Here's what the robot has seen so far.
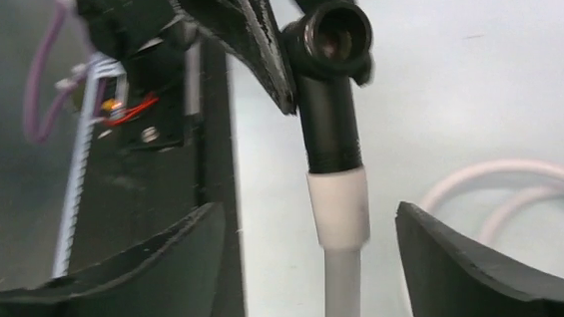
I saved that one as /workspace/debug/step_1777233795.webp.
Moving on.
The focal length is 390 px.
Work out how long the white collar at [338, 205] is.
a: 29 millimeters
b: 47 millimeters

a

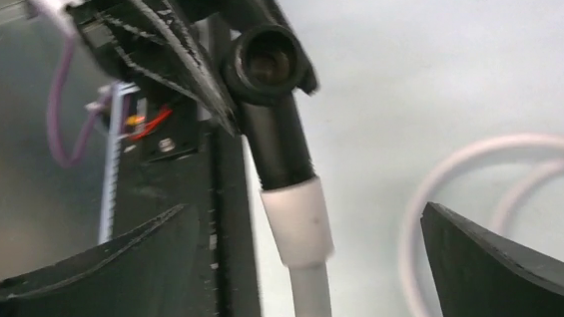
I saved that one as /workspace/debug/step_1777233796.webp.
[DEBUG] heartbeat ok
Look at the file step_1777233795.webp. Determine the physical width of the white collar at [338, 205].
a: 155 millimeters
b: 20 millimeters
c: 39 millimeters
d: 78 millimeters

b

